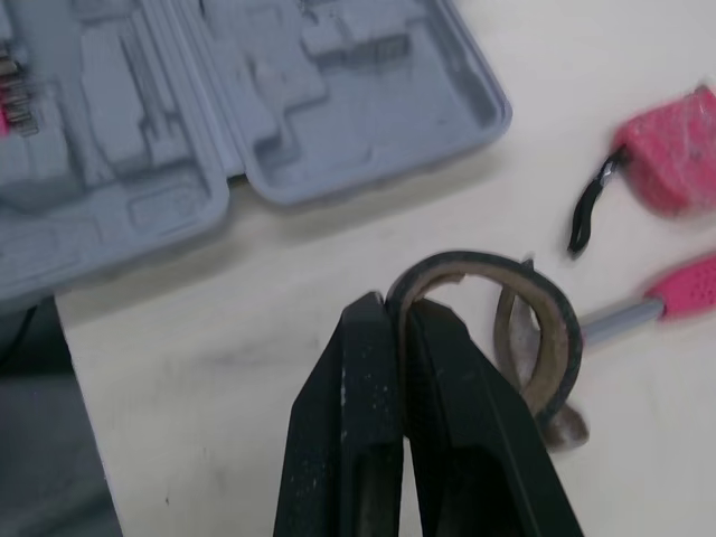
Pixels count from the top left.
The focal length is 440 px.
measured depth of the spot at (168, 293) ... 18.3 centimetres
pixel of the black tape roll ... (565, 346)
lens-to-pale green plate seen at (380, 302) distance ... No pale green plate in this image
